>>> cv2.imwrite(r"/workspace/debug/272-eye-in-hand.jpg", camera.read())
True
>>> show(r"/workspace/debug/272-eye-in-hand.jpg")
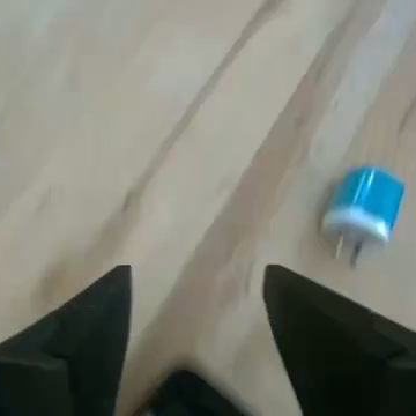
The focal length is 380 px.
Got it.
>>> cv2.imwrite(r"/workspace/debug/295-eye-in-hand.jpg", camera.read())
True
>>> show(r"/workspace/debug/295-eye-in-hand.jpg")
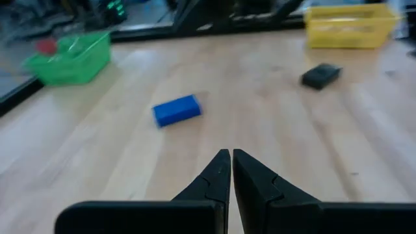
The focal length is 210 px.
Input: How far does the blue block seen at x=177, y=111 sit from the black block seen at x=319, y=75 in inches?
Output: Roughly 8.6 inches in a straight line.
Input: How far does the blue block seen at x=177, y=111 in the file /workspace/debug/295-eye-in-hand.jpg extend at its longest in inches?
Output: I'd say 2.5 inches.
